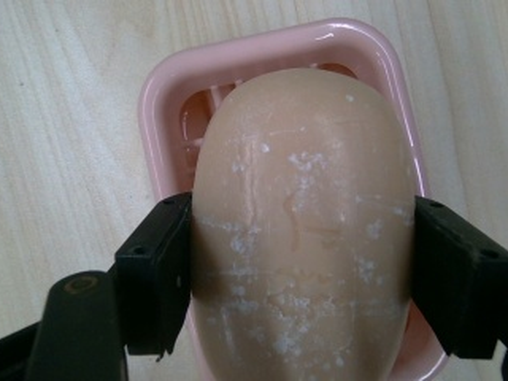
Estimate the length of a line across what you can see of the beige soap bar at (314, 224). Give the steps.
Physical size ≈ 5.1 cm
Opposite edges: (194, 224), (411, 224)
Size in pixels = 411 - 194 = 217 px
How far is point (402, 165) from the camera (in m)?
0.080
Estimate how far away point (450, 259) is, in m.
0.072
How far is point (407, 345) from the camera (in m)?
0.104
